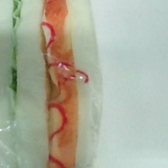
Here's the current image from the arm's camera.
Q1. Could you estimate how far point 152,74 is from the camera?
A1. Depth: 12.0 inches.

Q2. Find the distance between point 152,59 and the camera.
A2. I'd say 11.8 inches.

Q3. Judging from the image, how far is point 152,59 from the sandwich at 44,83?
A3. About 7.5 inches apart.

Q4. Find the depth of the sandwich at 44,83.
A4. Its depth is about 5.0 inches.

